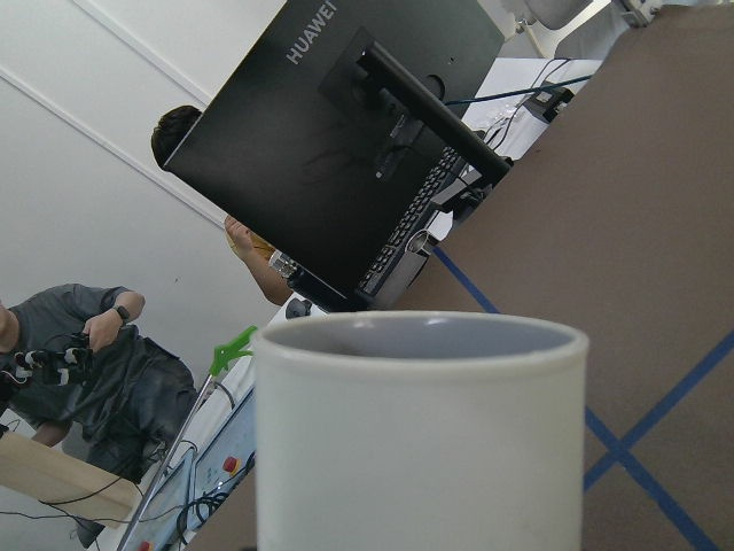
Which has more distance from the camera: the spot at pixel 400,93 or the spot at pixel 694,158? the spot at pixel 400,93
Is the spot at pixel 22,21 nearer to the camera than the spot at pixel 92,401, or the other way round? the spot at pixel 92,401
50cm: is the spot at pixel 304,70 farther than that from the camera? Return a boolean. true
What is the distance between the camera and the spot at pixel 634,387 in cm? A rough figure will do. 39cm
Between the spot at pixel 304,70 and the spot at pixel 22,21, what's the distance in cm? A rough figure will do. 205cm
